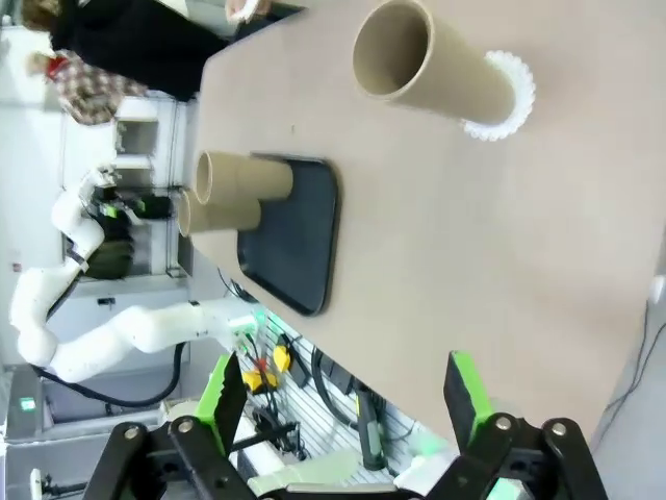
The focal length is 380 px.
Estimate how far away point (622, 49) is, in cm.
22.9
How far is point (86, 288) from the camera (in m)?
3.535
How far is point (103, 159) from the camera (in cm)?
349.3
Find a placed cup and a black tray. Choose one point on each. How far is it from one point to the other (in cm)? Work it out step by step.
Placed cup: at (401, 26), depth: about 27.9 cm
Black tray: at (285, 255), depth: about 69.4 cm
Gap across the image: about 24.3 cm
Depth gap = 69.4 - 27.9 = 41.5 cm
Straight-line distance = sqrt(gap across the image^2 + depth gap^2) = sqrt(24.3^2 + 41.5^2) = 48.1 cm
